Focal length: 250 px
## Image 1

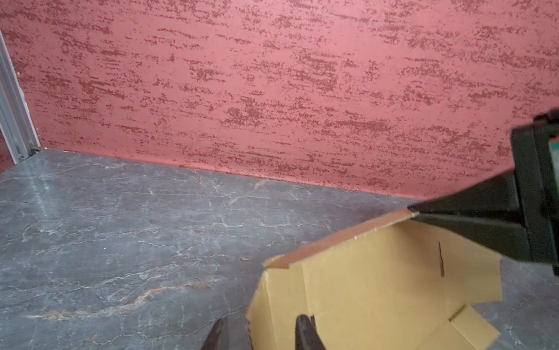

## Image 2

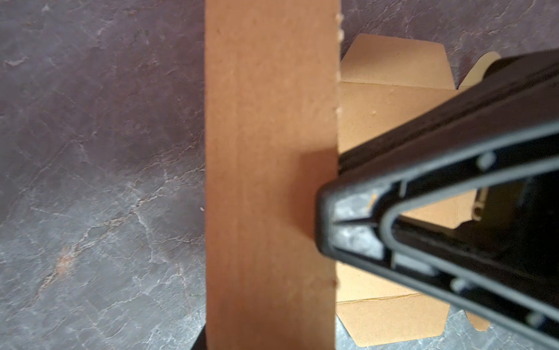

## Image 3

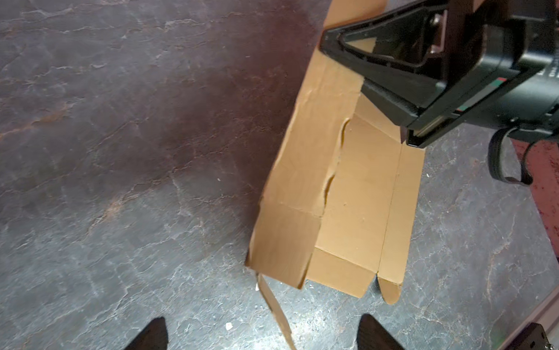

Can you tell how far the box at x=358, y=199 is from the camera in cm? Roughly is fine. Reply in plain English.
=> Around 33 centimeters.
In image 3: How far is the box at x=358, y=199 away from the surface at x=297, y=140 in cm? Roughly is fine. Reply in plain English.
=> 21 centimeters
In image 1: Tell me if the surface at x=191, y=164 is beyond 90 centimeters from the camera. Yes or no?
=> no
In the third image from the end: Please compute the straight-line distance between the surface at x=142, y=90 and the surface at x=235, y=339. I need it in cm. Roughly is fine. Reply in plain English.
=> About 42 centimeters apart.
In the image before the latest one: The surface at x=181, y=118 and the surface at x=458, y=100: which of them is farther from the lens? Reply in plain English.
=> The surface at x=181, y=118 is deeper.
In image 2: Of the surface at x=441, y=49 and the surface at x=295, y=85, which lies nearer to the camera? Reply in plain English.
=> The surface at x=295, y=85 is in front.
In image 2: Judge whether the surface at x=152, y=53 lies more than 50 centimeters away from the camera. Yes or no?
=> no
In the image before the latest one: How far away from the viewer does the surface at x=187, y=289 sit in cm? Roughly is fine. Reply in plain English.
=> About 20 centimeters from the camera.
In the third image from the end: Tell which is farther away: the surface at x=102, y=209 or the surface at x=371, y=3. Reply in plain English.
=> The surface at x=371, y=3 sits farther back.
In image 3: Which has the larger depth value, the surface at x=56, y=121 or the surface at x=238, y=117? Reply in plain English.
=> It's the surface at x=238, y=117.
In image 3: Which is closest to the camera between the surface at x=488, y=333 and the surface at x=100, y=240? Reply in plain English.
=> The surface at x=100, y=240 is closer.
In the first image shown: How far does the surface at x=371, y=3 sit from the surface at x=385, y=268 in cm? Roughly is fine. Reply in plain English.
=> They're about 38 centimeters apart.
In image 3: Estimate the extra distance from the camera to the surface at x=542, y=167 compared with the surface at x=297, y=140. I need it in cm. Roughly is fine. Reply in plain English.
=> Close to 39 centimeters.
